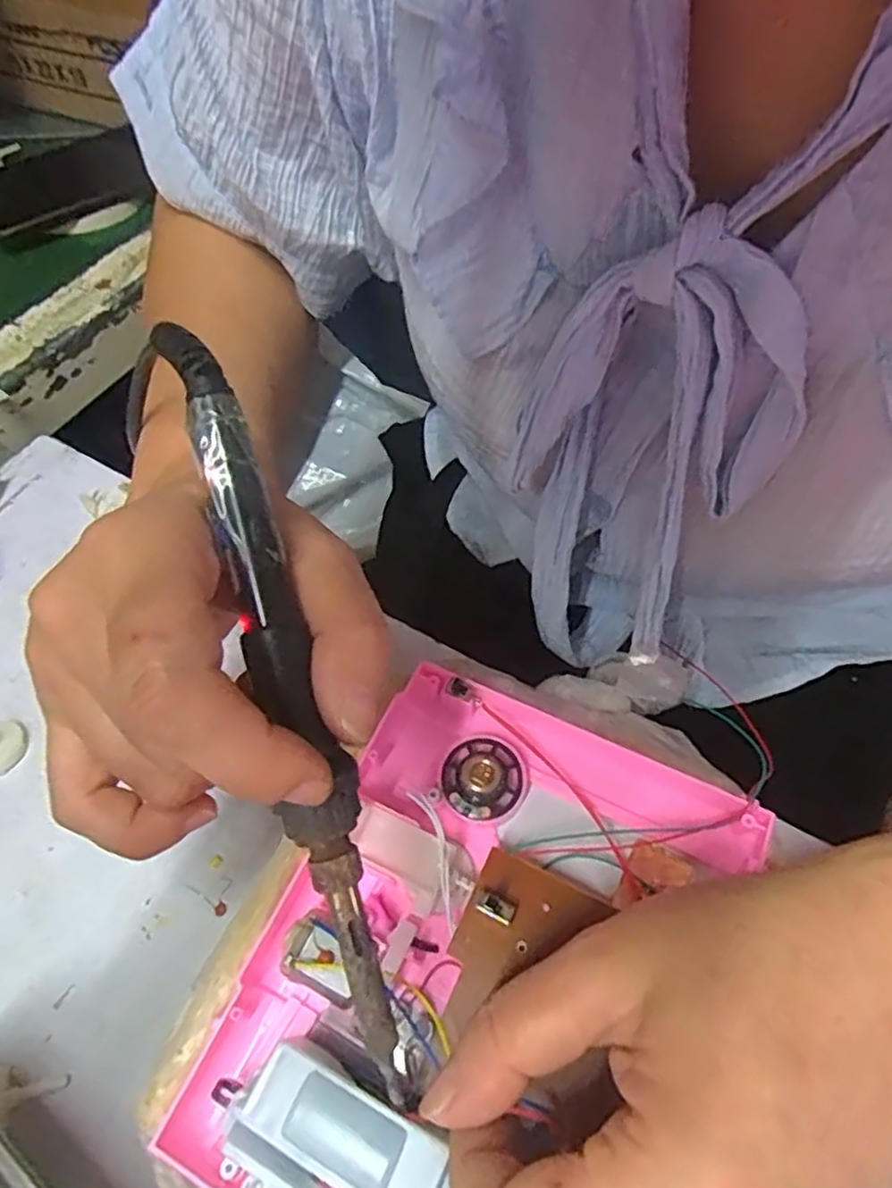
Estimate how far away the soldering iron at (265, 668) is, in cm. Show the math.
Opposite edges: (136, 374), (414, 1100)
Actual size parallel to the image plane ~ 19.2 cm
Size in pixels = sqrt((414 - 136)**2 + (1100 - 374)**2) = 777 px
Focal length ~ 680 px
Distance from the camera = focal length * actual size / size in pixels = 680 * 19.2 / 777 = 16.8 cm
